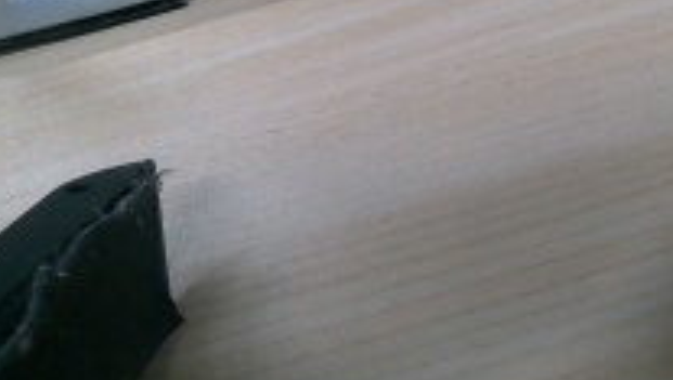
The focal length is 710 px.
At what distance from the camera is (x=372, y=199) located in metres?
0.110

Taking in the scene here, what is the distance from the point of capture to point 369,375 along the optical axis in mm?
99

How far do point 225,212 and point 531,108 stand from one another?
0.170 feet

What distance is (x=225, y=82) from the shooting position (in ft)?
0.400

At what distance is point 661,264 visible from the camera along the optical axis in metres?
0.101

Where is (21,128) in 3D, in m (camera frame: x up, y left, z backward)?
(0.010, 0.052, -0.122)

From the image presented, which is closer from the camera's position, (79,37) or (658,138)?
(658,138)

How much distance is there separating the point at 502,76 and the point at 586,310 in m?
0.041

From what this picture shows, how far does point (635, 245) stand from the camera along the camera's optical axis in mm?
102

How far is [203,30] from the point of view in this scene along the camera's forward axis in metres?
0.127

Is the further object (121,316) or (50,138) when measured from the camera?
(50,138)

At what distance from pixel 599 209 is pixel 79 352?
7.4cm

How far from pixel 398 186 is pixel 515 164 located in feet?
0.062

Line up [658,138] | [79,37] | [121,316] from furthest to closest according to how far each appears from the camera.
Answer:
[79,37]
[658,138]
[121,316]

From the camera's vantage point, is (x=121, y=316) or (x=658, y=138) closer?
(x=121, y=316)

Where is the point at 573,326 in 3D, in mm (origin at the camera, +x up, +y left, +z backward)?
(-19, -34, -98)

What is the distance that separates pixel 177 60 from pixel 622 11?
0.079m

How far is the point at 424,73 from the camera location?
119 mm

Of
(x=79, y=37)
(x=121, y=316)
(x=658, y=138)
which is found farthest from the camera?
(x=79, y=37)

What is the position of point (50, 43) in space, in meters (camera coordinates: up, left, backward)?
(0.026, 0.050, -0.129)

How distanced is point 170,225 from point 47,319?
1.71 inches

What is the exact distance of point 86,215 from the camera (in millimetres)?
79

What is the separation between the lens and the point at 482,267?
10.4 centimetres
